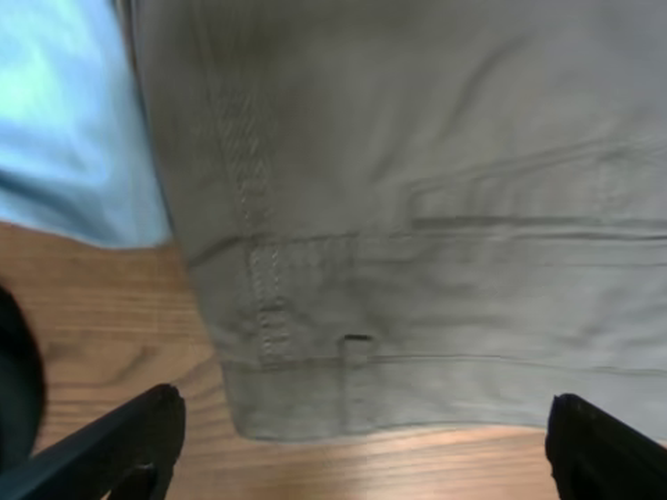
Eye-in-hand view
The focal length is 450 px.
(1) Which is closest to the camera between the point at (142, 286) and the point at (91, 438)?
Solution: point at (91, 438)
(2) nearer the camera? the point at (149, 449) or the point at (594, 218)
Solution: point at (149, 449)
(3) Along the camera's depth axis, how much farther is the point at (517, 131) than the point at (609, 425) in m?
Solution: 0.071
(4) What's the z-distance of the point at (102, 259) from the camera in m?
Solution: 0.177
